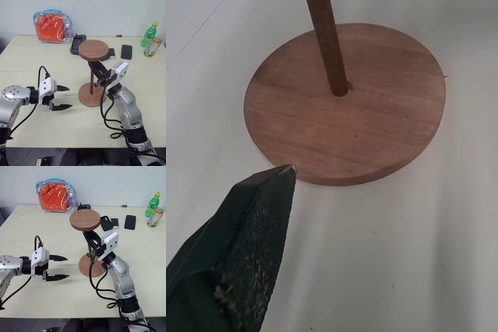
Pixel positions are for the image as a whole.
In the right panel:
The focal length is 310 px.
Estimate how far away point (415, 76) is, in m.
0.22
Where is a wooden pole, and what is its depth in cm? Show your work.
Location: (324, 23)
Edges: (313, 27), (334, 22)
Apparent size = √((334 - 313)² + (27 - 22)²) = 22 px
True size ≈ 1.2 cm
Depth = focal length × true size / apparent size = 310 × 1.2 / 22 = 16.9 cm
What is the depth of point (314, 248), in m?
0.17
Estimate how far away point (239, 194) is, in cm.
7.4
